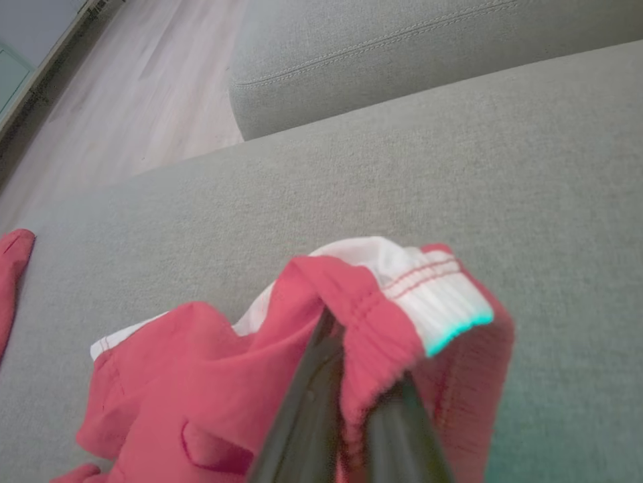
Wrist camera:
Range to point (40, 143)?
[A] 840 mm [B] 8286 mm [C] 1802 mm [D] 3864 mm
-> C
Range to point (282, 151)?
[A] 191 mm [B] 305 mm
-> B
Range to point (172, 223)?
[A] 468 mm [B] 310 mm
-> B
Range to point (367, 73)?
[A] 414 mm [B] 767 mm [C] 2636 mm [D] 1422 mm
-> A
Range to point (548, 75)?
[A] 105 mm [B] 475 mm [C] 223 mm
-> C
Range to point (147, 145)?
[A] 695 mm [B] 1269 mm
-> B
